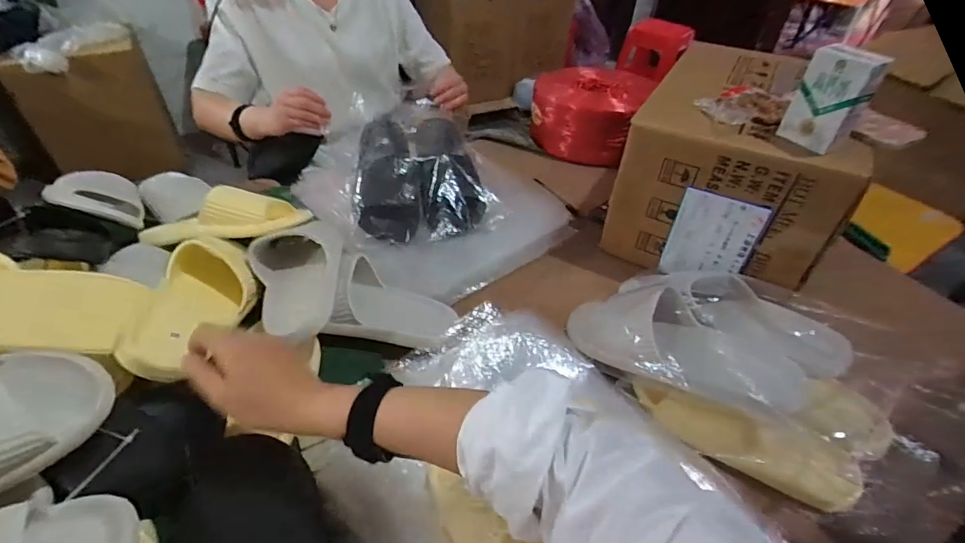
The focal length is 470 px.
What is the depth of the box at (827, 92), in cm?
54.6
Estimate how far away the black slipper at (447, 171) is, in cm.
82.4
